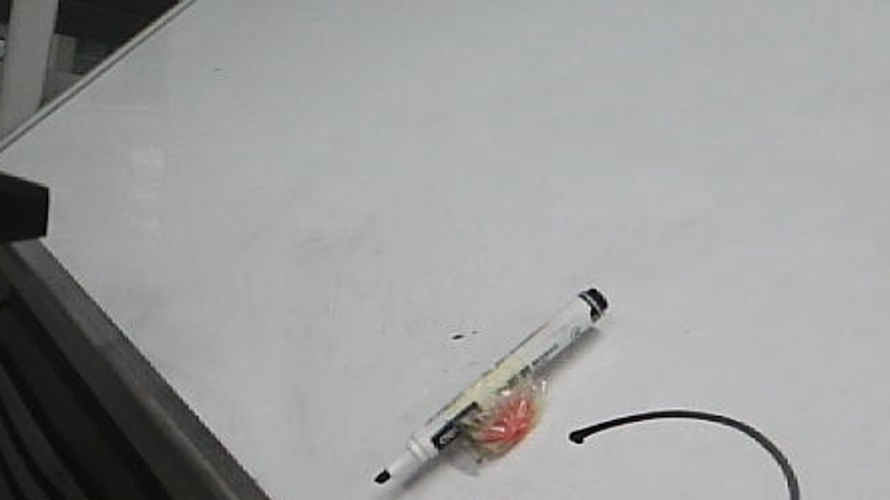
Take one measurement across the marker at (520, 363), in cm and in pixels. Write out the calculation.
Physical span ≈ 13.7 cm
Edges: (377, 483), (601, 297)
Span in the image = √((601 - 377)² + (483 - 297)²) = 291 px
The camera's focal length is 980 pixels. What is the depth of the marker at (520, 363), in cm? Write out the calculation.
Depth = focal length × physical span / span in the image = 980 × 13.7 / 291 = 46.1 cm
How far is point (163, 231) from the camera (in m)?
0.704
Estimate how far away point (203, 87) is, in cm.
83.1
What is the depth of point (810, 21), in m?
0.561
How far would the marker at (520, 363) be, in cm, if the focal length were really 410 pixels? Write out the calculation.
Depth = focal length × physical span / span in the image = 410 × 13.7 / 291 = 19.3 cm
